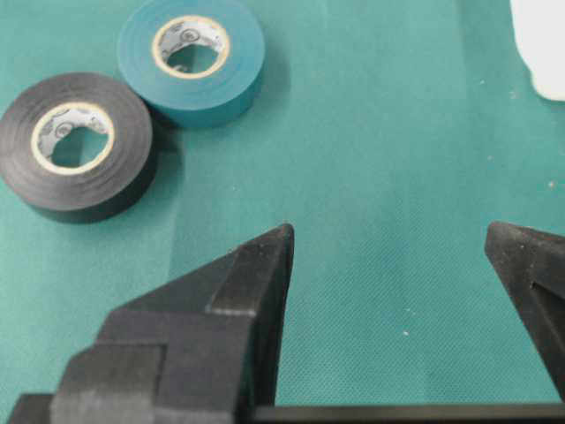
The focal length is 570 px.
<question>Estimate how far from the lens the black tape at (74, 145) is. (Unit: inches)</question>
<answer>~10.8 inches.</answer>
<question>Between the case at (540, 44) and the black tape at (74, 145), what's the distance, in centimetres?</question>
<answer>~21.7 centimetres.</answer>
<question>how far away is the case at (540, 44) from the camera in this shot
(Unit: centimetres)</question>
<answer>~25.0 centimetres.</answer>
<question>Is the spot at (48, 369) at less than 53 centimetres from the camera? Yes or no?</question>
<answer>Yes.</answer>
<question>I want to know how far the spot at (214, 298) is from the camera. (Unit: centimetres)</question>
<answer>~9.9 centimetres.</answer>
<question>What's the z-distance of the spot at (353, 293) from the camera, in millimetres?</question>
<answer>~253 millimetres.</answer>
